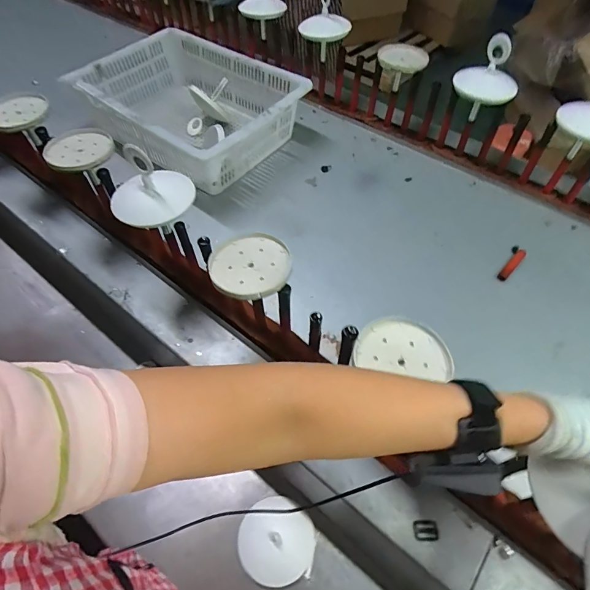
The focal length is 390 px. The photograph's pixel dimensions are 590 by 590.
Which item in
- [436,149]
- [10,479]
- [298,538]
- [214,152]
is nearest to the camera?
[10,479]

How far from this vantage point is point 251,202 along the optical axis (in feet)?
2.88

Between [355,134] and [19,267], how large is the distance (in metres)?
0.91

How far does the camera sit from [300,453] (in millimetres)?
292

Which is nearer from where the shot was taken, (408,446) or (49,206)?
(408,446)

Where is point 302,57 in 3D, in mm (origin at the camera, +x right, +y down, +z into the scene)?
(23, -769, 1261)

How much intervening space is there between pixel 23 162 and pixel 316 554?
994mm

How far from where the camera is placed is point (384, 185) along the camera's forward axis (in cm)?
88.7

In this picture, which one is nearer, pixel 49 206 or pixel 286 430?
pixel 286 430

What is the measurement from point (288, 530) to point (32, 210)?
2.623 feet

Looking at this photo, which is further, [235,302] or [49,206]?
[49,206]

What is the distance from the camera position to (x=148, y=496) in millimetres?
685

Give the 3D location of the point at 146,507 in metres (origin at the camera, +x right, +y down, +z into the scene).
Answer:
(-0.258, 0.370, 0.677)

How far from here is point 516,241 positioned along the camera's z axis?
2.564 feet

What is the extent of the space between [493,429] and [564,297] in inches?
21.58

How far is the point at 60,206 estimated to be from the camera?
0.83 m

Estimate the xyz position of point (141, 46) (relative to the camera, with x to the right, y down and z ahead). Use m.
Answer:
(-0.386, -0.625, 0.980)

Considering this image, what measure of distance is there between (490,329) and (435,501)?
330 mm

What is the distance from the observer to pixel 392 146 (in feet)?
3.20

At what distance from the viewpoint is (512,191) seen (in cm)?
86.9

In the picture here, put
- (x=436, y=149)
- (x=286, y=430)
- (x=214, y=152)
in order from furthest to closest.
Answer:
(x=436, y=149) > (x=214, y=152) > (x=286, y=430)

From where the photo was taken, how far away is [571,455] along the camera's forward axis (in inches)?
12.31

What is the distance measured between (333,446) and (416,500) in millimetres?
321
